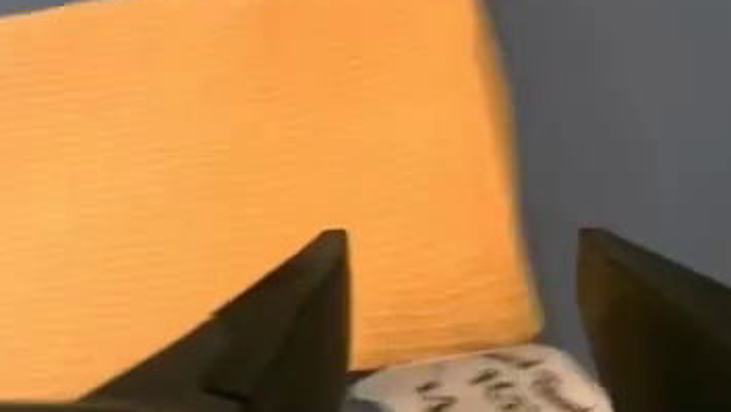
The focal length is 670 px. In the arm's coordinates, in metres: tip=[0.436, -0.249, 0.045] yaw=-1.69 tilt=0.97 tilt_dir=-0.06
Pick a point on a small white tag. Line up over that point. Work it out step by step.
Small white tag: at (504, 408)
Spot straight below the gripper: (465, 362)
Gap right in the image: about 0.007 m
Gap up in the image: about -0.011 m
Image right, in the arm's axes = (cos(yaw), sin(yaw)) = (cos(-1.69), sin(-1.69)) = (-0.119, -0.993)
Image up, in the arm's axes = (-sin(yaw), cos(yaw)) = (0.993, -0.119)
Move = gap right * image right + gap up * image up = 0.007 * (-0.119, -0.993) + (-0.011) * (0.993, -0.119) = (-0.012, -0.006) m
Goal = tip + move = (0.436, -0.249) + (-0.012, -0.006) = (0.424, -0.255) m
Length of the move = sqrt((-0.012)^2 + (-0.006)^2) = 0.013 m
Lined up before the move (within 0.02 m)? 0.013 < 0.02, so yes
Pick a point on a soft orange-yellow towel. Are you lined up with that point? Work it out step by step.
Soft orange-yellow towel: at (30, 179)
Spot straight below the gripper: (465, 362)
Gap right in the image: about -0.121 m
Gap up in the image: about 0.056 m
Image right, in the arm's axes = (cos(yaw), sin(yaw)) = (cos(-1.69), sin(-1.69)) = (-0.119, -0.993)
Image up, in the arm's axes = (-sin(yaw), cos(yaw)) = (0.993, -0.119)
Move = gap right * image right + gap up * image up = -0.121 * (-0.119, -0.993) + 0.056 * (0.993, -0.119) = (0.070, 0.113) m
Goal = tip + move = (0.436, -0.249) + (0.070, 0.113) = (0.506, -0.136) m
Length of the move = sqrt(0.070^2 + 0.113^2) = 0.133 m
Lined up (within 0.02 m)? 0.133 >= 0.02, so no
